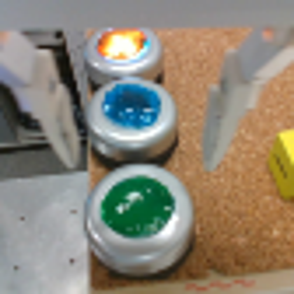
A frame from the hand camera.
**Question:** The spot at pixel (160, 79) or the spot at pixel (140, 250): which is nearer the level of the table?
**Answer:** the spot at pixel (160, 79)

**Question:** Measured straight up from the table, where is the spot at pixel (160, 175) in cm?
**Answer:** ~3.3 centimeters

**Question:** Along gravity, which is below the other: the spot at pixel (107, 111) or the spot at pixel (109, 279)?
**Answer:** the spot at pixel (109, 279)

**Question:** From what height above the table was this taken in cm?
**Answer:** ~23.4 centimeters

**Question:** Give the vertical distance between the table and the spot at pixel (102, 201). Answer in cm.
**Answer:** ~3.5 centimeters

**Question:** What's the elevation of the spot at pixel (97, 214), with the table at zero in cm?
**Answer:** ~3.2 centimeters

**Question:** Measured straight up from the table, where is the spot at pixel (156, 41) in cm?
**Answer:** ~3.8 centimeters

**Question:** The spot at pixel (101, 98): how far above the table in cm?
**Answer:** ~4.1 centimeters

